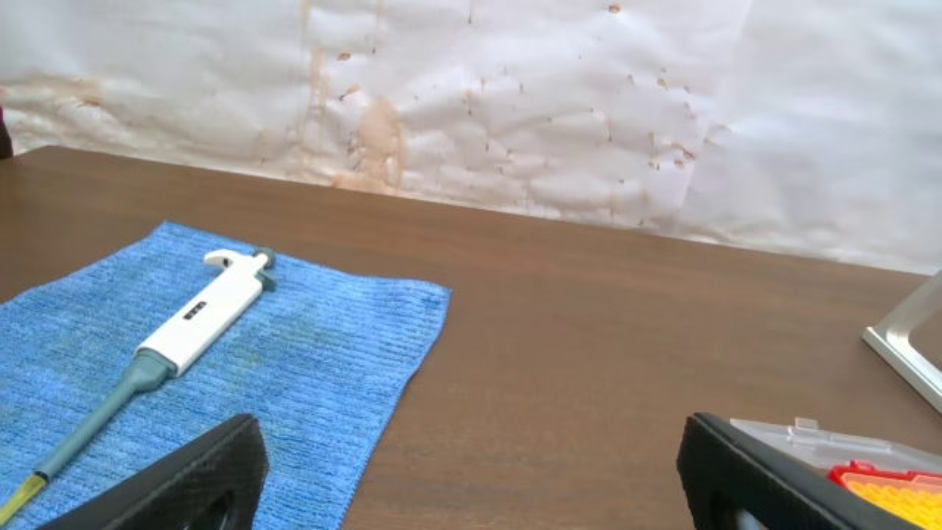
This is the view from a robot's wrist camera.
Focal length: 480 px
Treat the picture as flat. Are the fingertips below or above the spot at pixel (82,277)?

The fingertips appear below the spot at pixel (82,277) in the picture.

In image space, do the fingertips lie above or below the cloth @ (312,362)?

The fingertips appear below the cloth @ (312,362) in the photo.

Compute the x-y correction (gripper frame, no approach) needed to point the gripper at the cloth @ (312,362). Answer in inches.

Move the gripper 5 in to the left and 5 in down.

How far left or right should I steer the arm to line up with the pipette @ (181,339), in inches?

Maybe 8 in to the left.

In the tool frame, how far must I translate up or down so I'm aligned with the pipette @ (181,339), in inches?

It's 4 in down in the gripper's frame.

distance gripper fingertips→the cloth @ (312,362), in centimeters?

It's 27 cm.

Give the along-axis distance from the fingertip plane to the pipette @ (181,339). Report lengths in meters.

0.18 m from the fingertips.

